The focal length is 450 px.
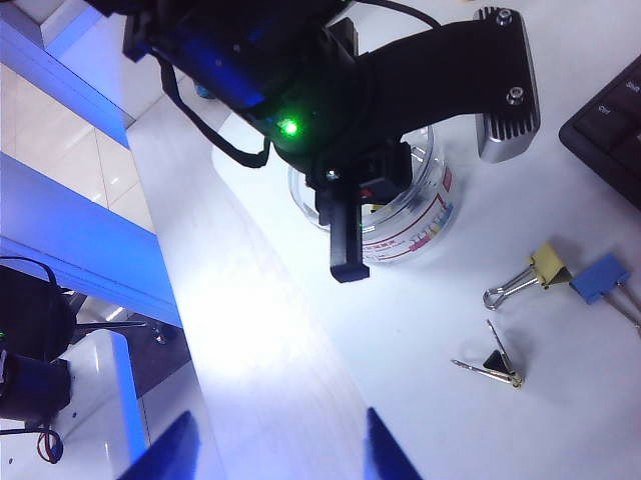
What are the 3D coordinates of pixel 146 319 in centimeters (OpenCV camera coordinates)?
(-59.9, 27.1, 152.5)

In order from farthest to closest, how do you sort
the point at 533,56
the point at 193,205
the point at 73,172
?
the point at 73,172
the point at 193,205
the point at 533,56

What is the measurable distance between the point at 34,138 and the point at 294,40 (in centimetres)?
301.1

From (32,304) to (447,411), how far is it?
0.807 metres

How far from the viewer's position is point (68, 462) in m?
0.440

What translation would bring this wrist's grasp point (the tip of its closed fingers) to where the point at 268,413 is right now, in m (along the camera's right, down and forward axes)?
(-0.039, 0.108, 0.282)

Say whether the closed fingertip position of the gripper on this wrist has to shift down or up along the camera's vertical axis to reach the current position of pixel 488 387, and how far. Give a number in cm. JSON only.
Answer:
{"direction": "down", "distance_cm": 4.6}

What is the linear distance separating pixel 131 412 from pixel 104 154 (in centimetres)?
201.0

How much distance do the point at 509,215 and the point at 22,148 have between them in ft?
10.088

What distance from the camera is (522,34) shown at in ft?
0.644

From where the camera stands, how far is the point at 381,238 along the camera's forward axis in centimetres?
28.4

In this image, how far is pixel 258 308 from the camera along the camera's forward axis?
0.426 meters

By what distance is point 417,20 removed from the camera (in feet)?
1.304

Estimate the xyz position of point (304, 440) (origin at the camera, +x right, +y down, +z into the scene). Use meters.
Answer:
(-0.017, 0.157, 0.354)

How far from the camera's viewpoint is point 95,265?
0.758 m

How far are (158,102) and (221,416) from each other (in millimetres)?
460

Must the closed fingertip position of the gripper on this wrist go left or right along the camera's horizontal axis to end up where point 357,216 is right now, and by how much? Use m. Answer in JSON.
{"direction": "right", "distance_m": 0.025}

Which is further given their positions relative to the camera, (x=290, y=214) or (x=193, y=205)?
(x=193, y=205)

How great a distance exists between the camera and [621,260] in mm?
247

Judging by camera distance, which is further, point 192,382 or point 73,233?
point 192,382

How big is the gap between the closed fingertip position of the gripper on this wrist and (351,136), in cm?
15.2

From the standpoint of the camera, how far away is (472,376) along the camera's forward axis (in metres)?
0.261

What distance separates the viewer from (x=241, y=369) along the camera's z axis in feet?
1.339

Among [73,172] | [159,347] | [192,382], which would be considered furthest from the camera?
[73,172]

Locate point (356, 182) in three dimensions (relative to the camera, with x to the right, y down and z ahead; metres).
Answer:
(0.016, -0.029, 0.239)

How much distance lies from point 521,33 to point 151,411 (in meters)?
1.443

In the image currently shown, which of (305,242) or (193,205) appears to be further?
(193,205)
